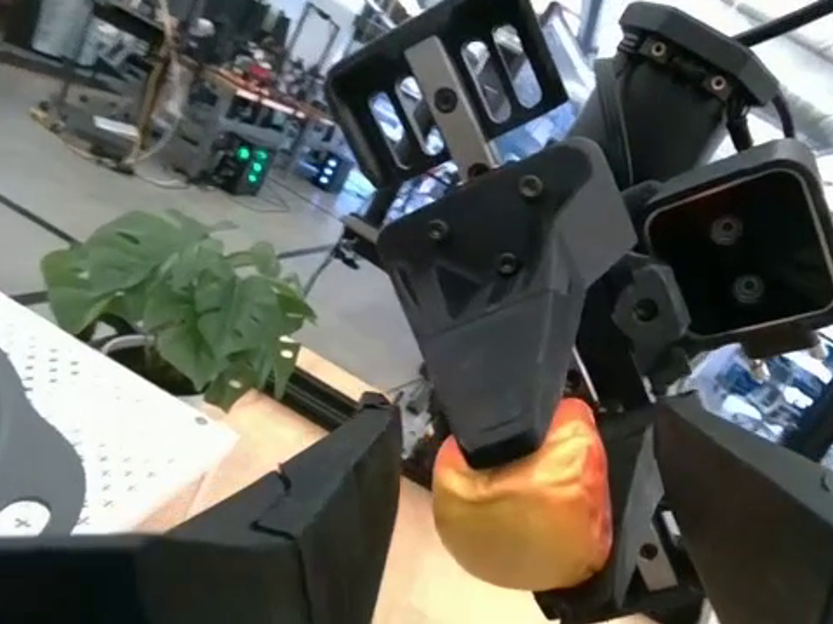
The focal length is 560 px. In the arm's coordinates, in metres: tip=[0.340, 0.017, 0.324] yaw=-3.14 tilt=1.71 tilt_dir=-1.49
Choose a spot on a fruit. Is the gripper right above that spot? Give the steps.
Fruit: at (522, 496)
Where the gripper would land: (525, 416)
Gap right in the picture ~ 0.000 m
Gap up in the picture ~ -0.025 m
Picture right, in the arm's axes = (cos(yaw), sin(yaw)) = (cos(-3.14), sin(-3.14)) = (-1.000, -0.002)
Picture up, in the arm's axes = (-sin(yaw), cos(yaw)) = (0.002, -1.000)
Move = gap right * picture right + gap up * picture up = 0.000 * (-1.000, -0.002) + (-0.025) * (0.002, -1.000) = (0.000, 0.025) m
Target = tip + move = (0.340, 0.017) + (0.000, 0.025) = (0.340, 0.042) m
Distance to move = sqrt(0.000**2 + 0.025**2) = 0.025 m
Lined up (within 0.02 m)? 0.025 >= 0.02, so no
